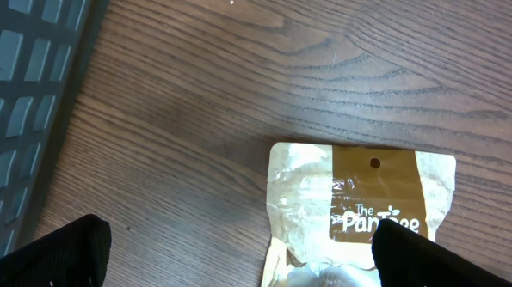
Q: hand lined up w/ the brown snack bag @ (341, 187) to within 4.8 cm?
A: No.
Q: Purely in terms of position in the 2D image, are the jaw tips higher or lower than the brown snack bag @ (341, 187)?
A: Lower.
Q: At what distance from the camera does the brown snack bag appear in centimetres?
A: 18.8 cm.
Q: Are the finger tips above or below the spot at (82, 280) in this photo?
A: Above.
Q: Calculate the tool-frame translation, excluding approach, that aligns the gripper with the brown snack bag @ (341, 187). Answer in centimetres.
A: Right by 7.1 cm, then down by 4.4 cm.
